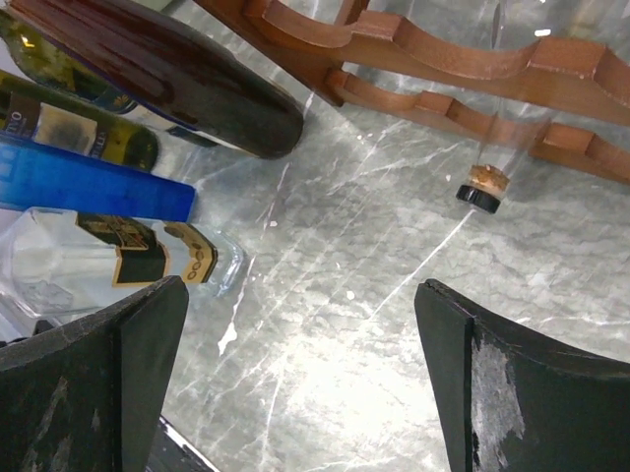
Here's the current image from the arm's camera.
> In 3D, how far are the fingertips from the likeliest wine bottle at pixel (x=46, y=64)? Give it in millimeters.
316 mm
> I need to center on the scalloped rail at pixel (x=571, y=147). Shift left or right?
right
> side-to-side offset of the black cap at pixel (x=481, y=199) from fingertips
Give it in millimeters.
right 113 mm
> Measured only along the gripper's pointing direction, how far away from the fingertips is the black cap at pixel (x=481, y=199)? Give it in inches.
4.5 in
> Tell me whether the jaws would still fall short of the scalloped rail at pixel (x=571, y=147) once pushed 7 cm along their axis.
yes
